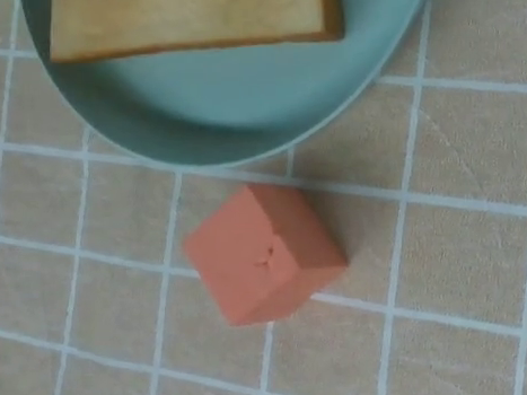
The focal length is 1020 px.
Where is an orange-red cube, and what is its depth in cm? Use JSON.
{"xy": [263, 253], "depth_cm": 35.0}
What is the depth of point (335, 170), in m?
0.38
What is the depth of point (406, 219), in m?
0.36
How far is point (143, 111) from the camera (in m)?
0.41
